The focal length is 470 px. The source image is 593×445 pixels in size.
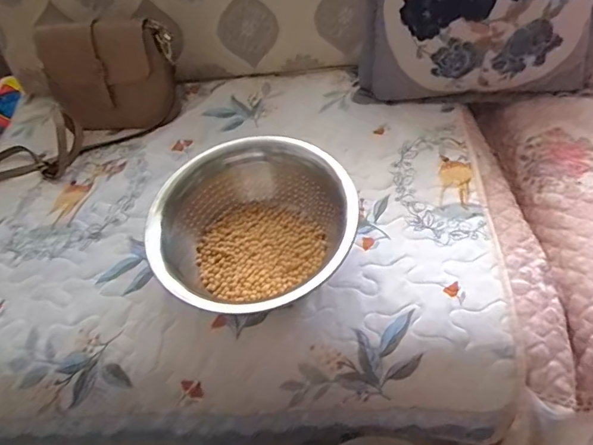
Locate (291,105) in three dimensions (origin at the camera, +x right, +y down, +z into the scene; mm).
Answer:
(-9, -211, 854)

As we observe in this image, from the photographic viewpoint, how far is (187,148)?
0.808 m

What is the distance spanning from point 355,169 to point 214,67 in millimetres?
384

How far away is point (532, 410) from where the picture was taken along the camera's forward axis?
56.3 cm

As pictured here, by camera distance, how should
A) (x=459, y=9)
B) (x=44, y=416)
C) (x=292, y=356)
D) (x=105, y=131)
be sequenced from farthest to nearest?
(x=105, y=131)
(x=459, y=9)
(x=44, y=416)
(x=292, y=356)

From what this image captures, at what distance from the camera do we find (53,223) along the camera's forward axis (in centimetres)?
73.5

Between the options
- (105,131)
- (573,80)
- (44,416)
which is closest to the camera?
(44,416)

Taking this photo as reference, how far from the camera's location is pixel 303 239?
64.2 cm

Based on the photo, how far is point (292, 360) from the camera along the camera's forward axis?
578 millimetres

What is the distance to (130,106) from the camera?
2.800 ft

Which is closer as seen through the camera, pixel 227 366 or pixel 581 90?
pixel 227 366

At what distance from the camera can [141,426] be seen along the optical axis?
0.670 m

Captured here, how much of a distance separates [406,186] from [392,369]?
265 mm

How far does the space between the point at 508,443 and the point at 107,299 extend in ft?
1.805

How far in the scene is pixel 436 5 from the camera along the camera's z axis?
0.704m

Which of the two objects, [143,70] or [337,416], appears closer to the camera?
[337,416]

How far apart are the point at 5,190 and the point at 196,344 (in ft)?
1.585

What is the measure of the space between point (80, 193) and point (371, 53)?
0.537 meters

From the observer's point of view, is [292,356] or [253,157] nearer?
[292,356]

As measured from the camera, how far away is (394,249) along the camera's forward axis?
62.7cm

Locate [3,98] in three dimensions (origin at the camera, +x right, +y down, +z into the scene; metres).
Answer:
(-0.805, -0.341, 1.299)

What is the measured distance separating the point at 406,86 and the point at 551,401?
0.524m

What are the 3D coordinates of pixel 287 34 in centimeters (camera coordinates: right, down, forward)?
(-1.6, -34.5, 86.8)
